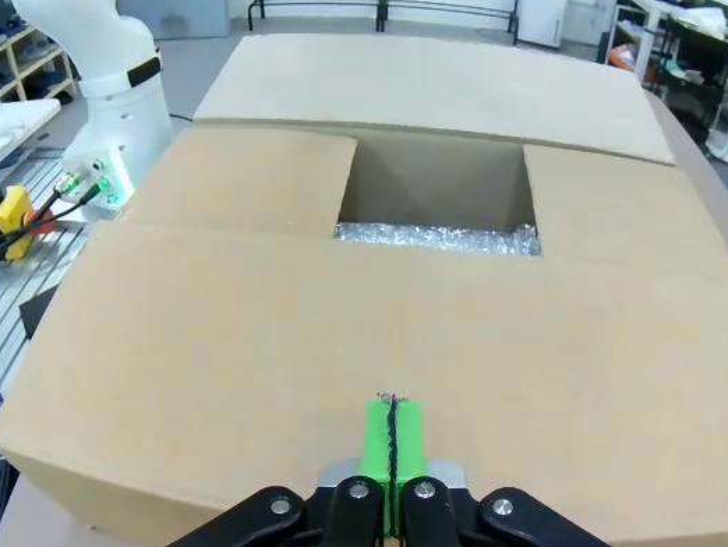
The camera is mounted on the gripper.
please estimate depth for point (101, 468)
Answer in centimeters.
14.2 cm.
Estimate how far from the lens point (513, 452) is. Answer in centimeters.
14.5 cm.
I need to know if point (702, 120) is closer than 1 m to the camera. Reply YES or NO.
NO.
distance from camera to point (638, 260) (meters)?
0.238 m.
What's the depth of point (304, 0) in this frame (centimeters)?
355.4 cm.
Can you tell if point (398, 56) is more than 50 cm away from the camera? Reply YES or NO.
NO.
